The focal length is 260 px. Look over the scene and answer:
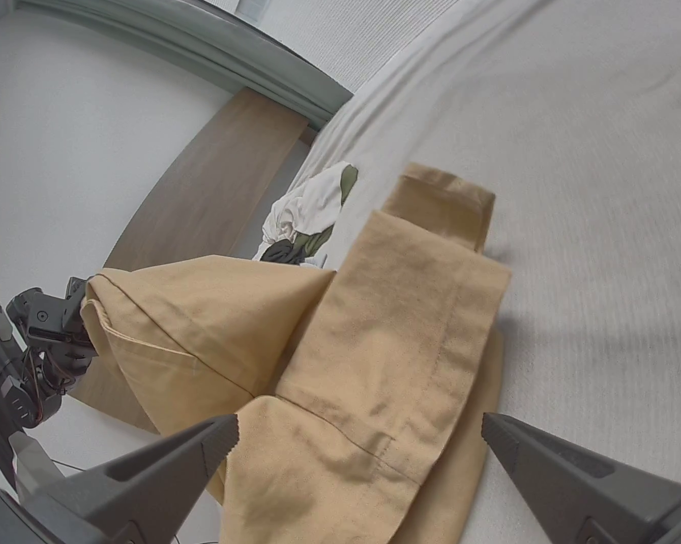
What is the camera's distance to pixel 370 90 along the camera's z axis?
774 mm

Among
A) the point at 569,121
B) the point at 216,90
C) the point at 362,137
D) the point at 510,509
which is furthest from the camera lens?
the point at 216,90

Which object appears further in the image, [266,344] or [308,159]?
[308,159]

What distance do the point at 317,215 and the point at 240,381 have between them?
0.349 metres

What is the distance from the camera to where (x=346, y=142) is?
0.599 meters

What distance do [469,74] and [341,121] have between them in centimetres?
74.4

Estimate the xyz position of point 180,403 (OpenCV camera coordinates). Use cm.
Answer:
(-9.6, 7.6, 13.2)

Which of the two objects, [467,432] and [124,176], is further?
[124,176]

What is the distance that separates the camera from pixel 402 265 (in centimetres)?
13.7

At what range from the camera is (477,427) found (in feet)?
0.325

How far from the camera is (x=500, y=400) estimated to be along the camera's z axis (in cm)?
10.2

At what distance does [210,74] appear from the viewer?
111.5 cm

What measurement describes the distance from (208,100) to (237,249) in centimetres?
84.0

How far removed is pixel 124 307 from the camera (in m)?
0.142

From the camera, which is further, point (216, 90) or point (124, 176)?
point (216, 90)

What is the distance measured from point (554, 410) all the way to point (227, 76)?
5.306 feet

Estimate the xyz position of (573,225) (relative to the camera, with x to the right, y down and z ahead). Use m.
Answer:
(0.118, -0.025, 0.104)

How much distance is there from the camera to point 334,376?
0.142 metres

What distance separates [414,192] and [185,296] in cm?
16.7

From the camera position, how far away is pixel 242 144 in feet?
3.554

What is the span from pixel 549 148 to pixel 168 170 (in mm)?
1168

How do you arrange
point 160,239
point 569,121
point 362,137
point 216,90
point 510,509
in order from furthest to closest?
point 216,90
point 160,239
point 362,137
point 569,121
point 510,509

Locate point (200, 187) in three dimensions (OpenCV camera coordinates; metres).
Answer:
(-0.551, -0.333, 0.952)
